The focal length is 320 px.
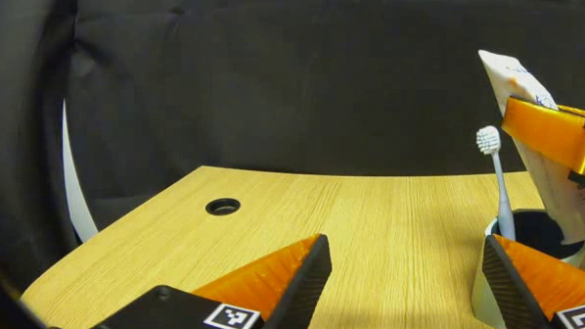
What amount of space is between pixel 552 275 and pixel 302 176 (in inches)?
18.35

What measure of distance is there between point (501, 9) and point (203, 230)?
545 millimetres

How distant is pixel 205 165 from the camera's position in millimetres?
618

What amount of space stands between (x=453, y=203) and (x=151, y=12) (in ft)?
2.088

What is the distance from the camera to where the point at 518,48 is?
1.065ft

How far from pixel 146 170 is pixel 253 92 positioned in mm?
352

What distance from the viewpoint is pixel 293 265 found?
13.3cm

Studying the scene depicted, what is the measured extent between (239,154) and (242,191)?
9.1 cm

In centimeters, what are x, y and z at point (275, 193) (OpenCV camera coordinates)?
(-2.9, 5.2, 50.3)

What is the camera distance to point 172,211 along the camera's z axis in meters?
0.482

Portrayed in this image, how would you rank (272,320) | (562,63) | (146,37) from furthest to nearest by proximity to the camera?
1. (146,37)
2. (562,63)
3. (272,320)

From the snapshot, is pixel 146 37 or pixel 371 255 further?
pixel 146 37

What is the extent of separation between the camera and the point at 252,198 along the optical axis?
496 millimetres

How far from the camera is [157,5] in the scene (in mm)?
481

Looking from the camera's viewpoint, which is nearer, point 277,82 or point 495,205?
point 495,205

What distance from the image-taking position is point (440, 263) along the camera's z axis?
0.972 ft

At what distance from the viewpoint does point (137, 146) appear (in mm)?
625

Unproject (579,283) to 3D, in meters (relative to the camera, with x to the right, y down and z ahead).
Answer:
(0.097, 0.061, 0.073)

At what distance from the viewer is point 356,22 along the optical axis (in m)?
0.388

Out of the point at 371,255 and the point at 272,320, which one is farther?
the point at 371,255

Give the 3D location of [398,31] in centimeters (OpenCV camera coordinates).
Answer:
(14.0, -20.7, 37.6)

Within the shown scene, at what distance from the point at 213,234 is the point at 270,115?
0.769ft

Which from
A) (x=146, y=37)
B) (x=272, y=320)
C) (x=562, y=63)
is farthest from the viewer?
(x=146, y=37)
